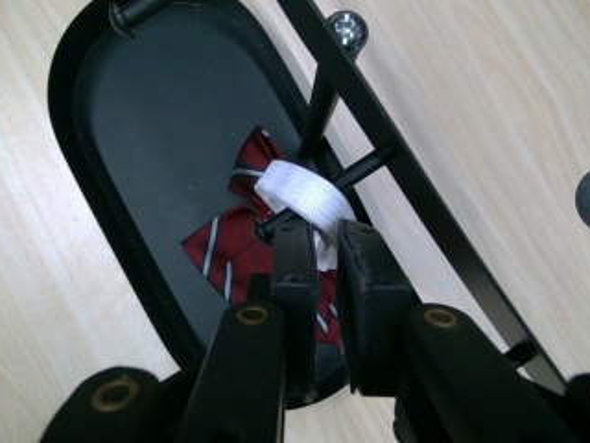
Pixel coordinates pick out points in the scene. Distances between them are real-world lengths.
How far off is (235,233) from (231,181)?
36 millimetres

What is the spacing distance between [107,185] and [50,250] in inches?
2.45

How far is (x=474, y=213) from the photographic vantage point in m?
0.297

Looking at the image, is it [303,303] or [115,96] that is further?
[115,96]

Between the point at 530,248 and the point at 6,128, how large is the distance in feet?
1.284

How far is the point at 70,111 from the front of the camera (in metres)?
0.280

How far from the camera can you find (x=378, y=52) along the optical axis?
29.7cm

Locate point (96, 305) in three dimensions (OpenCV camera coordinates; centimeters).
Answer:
(-14.2, 6.0, 28.1)

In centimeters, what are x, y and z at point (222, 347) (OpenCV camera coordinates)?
(-1.1, 1.9, 6.1)

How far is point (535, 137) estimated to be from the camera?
0.987 feet

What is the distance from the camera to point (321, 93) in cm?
15.7

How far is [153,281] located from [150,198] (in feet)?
0.194

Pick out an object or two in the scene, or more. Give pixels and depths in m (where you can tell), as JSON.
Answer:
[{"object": "red striped bow tie", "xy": [229, 244]}, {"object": "rack peg", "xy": [336, 179]}, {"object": "black tray", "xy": [122, 120], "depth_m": 0.282}]

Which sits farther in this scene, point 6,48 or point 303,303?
point 6,48

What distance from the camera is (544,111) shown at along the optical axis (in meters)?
0.301

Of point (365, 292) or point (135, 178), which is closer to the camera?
point (365, 292)

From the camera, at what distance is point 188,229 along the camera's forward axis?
0.928ft

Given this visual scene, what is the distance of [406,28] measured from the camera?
29.8cm
